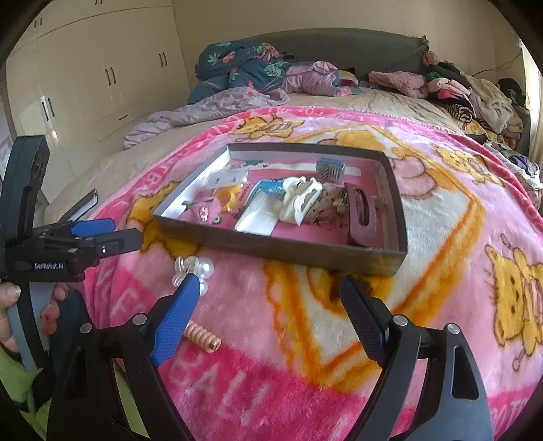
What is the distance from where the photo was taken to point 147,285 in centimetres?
22.0

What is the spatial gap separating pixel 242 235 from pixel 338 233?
0.110 m

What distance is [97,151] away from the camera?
146.7cm

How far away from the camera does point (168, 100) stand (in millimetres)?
2133

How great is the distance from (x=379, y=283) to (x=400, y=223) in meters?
0.067

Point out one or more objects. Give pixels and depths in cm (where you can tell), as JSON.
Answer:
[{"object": "blue quilt", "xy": [244, 64], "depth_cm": 107.0}, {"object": "orange spiral hair tie", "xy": [202, 338]}, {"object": "shallow dark box", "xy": [395, 190], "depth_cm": 23.1}]

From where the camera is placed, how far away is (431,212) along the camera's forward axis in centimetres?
23.5

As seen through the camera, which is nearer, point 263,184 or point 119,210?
point 263,184

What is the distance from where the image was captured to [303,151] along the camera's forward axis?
36.1 centimetres

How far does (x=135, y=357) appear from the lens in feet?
0.163

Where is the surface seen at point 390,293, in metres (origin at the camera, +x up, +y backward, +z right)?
(-0.070, -0.172, 0.119)

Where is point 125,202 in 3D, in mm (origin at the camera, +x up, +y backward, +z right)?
(45, -377, -318)

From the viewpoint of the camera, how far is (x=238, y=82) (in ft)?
3.485

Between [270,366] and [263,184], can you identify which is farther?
[263,184]

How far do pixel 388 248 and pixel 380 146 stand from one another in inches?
12.45

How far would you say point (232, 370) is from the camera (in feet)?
0.484

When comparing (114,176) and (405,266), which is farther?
(114,176)

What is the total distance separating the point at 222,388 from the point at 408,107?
4.192 feet
